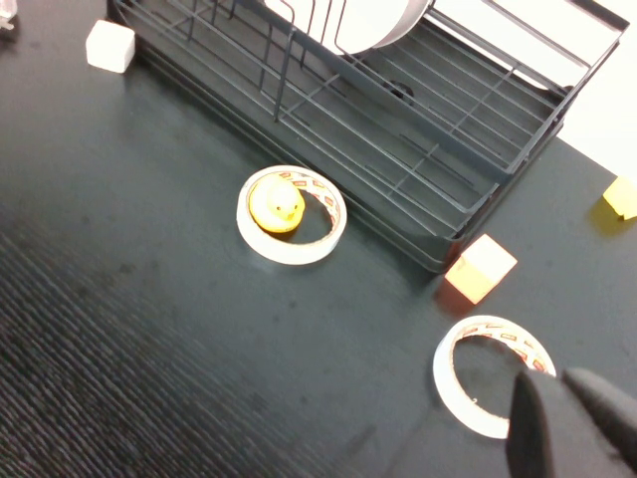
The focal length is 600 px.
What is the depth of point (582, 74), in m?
0.656
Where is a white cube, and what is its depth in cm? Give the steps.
Position in the image: (111, 40)
Opposite edges: (103, 69), (117, 24)
Size in the image = √((117 − 103)² + (69 − 24)²) = 47 px
True size ≈ 4.3 cm
Depth = focal length × true size / size in the image = 600 × 4.3 / 47 = 54.9 cm
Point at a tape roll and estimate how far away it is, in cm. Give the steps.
Position in the image: (284, 253)
Opposite edges: (241, 190), (338, 239)
Size in the image = √((338 − 241)² + (239 − 190)²) = 109 px
True size ≈ 9.1 cm
Depth = focal length × true size / size in the image = 600 × 9.1 / 109 = 50.1 cm
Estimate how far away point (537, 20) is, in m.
0.651
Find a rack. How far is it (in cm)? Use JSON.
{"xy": [423, 128], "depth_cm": 44.6}
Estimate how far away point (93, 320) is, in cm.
43.0
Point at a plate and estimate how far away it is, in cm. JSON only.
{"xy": [370, 20], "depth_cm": 60.9}
